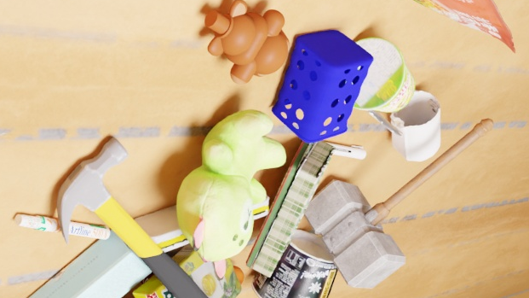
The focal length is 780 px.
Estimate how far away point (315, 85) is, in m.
0.975
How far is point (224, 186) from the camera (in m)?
0.947
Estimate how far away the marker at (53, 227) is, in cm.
96.3
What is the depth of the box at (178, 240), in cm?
107.9
